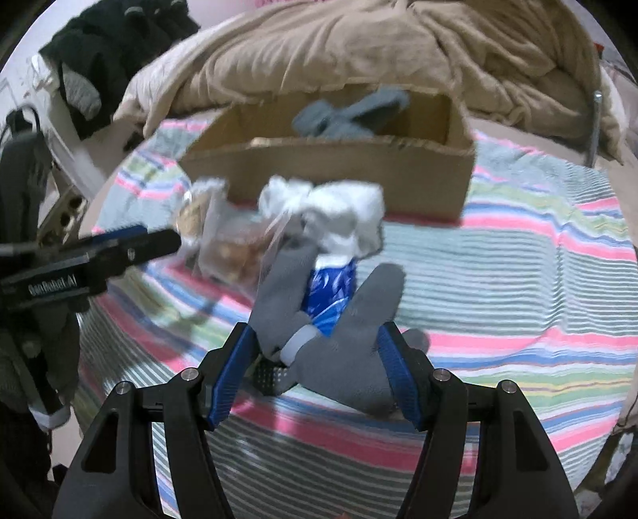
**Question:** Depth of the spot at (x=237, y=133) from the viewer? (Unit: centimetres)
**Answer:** 26.8 centimetres, roughly.

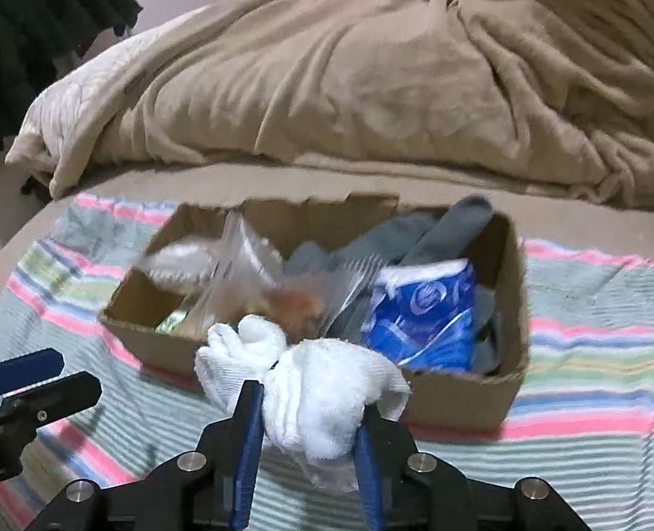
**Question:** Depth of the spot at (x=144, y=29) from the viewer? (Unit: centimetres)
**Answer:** 182.2 centimetres, roughly.

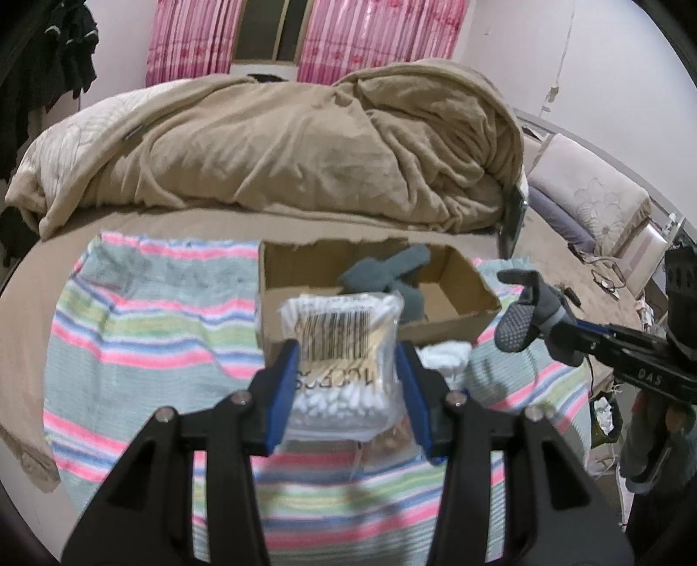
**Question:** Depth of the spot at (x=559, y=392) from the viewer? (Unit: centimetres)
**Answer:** 26.6 centimetres, roughly.

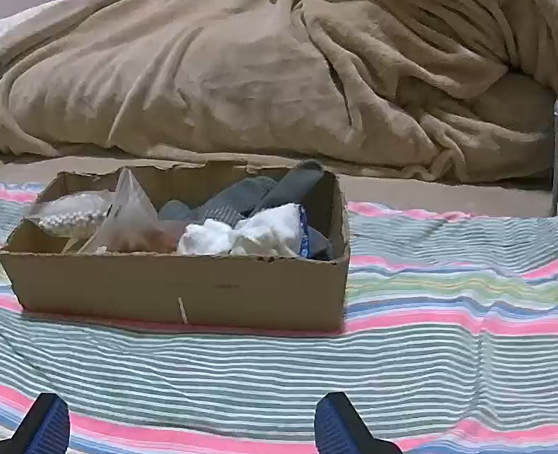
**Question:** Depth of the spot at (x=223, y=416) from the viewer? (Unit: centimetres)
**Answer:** 24.4 centimetres, roughly.

